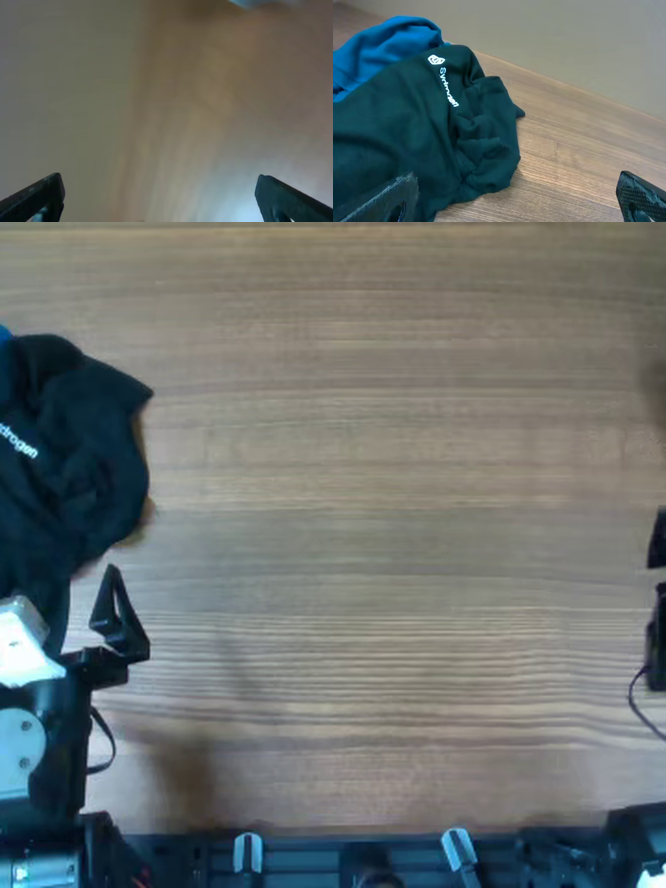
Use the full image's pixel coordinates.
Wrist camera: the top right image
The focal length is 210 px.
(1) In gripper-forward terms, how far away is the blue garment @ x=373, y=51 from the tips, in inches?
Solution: 9.2 inches.
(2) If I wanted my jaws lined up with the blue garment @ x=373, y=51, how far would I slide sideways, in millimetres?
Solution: Left by 214 millimetres.
